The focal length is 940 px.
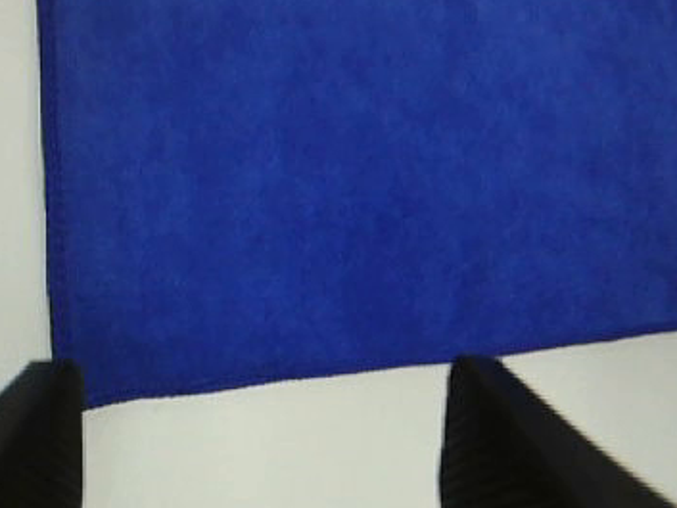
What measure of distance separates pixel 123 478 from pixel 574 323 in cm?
20.6

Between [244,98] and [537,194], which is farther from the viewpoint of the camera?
[537,194]

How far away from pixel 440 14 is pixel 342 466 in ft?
0.59

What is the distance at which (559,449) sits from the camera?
9.7 centimetres

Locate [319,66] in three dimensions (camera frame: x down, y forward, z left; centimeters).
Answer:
(-6.8, 34.0, 0.7)

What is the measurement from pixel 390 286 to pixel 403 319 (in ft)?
0.04

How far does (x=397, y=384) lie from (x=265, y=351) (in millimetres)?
57

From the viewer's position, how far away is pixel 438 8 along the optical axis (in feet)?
1.25

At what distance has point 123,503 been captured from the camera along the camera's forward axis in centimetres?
27.7

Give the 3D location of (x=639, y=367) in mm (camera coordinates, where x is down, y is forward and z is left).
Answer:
(48, 427, -129)

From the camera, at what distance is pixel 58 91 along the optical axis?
0.28 m

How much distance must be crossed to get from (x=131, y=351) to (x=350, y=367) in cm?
8.2

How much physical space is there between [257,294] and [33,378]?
20.4cm

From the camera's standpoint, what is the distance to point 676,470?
0.43 meters

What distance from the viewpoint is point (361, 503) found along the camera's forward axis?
328mm

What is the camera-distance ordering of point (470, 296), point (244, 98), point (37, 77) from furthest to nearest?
1. point (470, 296)
2. point (244, 98)
3. point (37, 77)

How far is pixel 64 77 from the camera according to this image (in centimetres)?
28.0

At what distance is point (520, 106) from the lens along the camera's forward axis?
1.317ft

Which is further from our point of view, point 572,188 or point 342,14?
point 572,188

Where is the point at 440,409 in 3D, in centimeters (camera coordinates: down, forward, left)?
(5.6, 35.4, -3.6)

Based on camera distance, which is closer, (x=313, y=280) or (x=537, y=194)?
(x=313, y=280)

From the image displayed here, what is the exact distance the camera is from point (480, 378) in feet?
0.37

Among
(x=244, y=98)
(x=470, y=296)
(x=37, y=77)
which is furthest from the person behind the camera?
(x=470, y=296)
